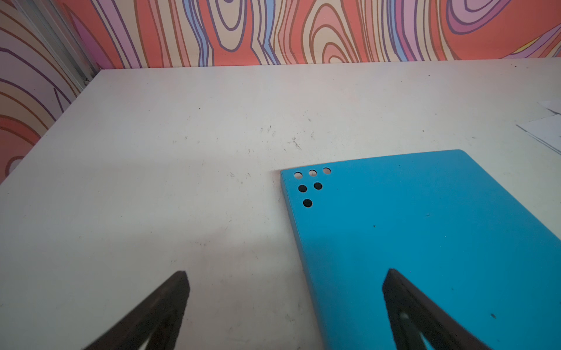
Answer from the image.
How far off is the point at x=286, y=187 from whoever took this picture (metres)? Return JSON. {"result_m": 0.189}
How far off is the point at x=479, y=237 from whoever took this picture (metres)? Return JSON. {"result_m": 0.164}
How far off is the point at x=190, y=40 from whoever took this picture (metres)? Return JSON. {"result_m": 0.362}
